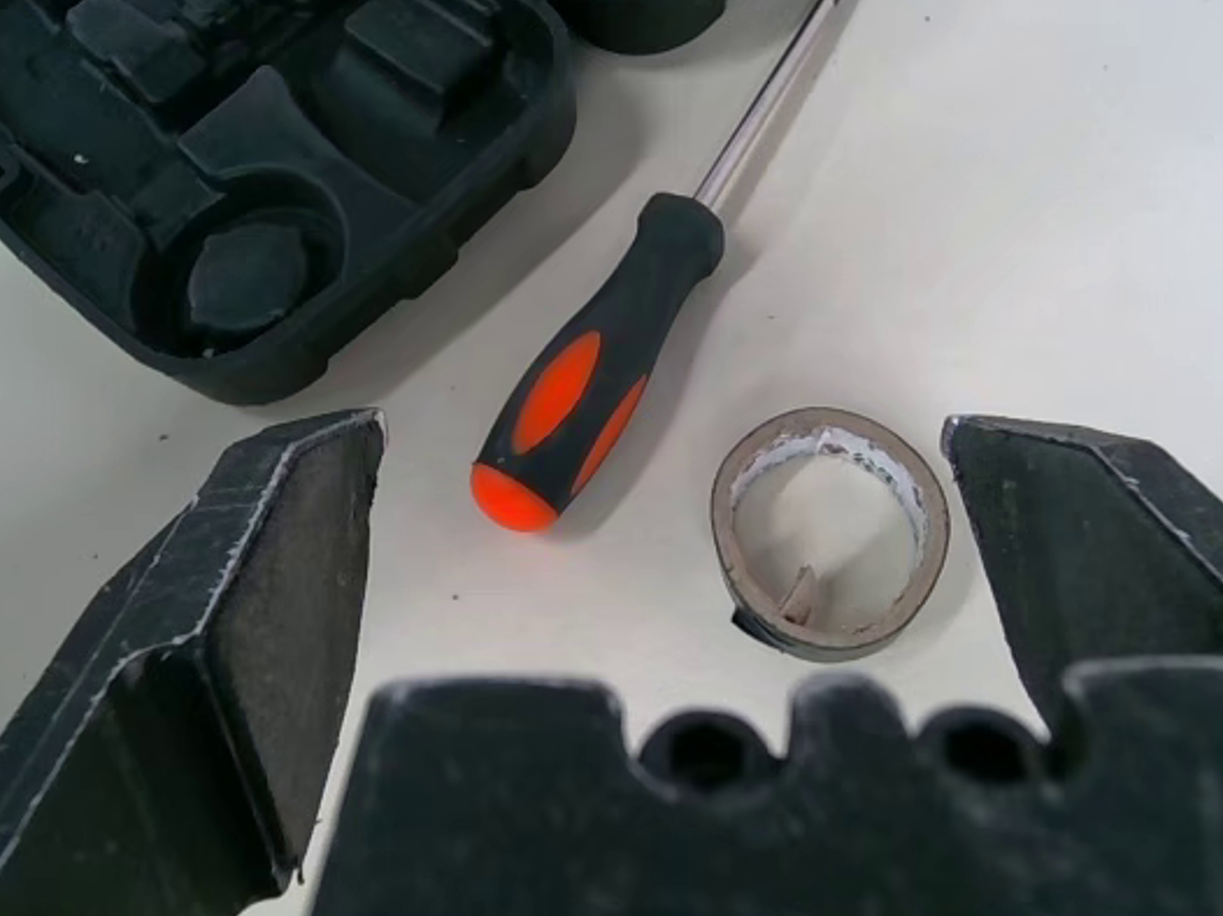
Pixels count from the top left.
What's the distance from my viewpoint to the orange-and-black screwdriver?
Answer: About 206 millimetres.
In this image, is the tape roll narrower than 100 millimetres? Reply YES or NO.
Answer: YES.
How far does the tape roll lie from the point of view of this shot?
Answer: About 194 millimetres.
